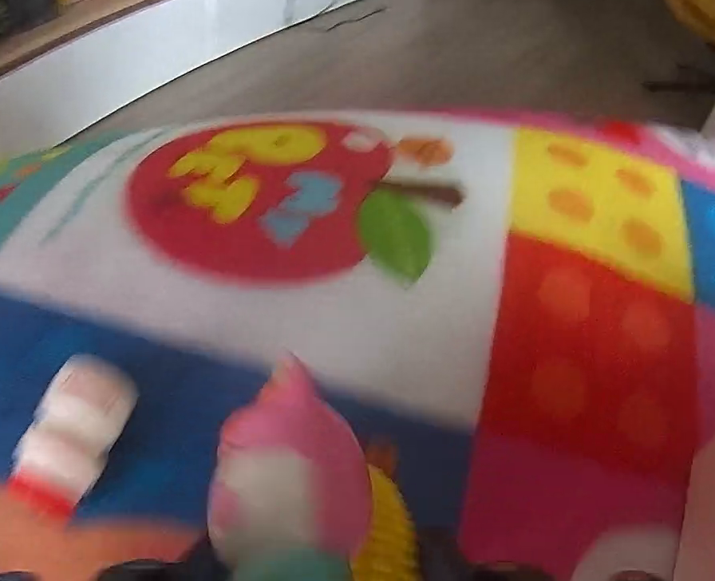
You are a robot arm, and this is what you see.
What's farther from the viewpoint: the yellow ribbed toy or point column 216, row 231? If something is missing from the image, reply none.
Answer: Out of the yellow ribbed toy and point column 216, row 231, the one further from the camera is point column 216, row 231.
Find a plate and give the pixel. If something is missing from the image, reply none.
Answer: none
Estimate the true distance between the colourful mat located at column 586, row 337 and point column 566, row 464. (Unit: m) No need to be exact. If something is missing from the image, reply none.
Answer: Point column 566, row 464 lies at a distance from the colourful mat located at column 586, row 337 of about 0.06 metres.
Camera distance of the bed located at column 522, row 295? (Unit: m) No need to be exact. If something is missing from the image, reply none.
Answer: none
